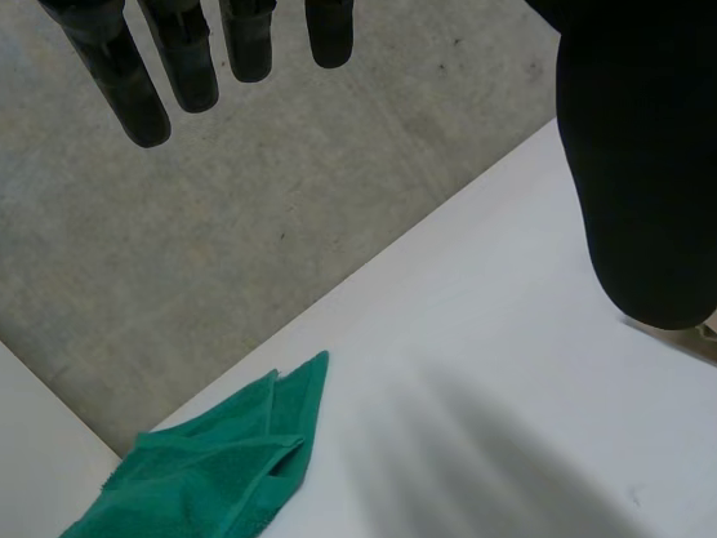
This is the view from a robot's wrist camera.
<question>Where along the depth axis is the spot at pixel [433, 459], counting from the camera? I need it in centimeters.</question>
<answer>28.9 cm</answer>
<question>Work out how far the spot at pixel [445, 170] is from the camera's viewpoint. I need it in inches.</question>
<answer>27.9 in</answer>
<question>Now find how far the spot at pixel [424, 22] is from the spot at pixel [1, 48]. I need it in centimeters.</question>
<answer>51.5 cm</answer>
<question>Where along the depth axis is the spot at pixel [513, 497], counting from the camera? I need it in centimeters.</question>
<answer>23.7 cm</answer>
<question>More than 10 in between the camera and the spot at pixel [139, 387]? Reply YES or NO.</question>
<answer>YES</answer>
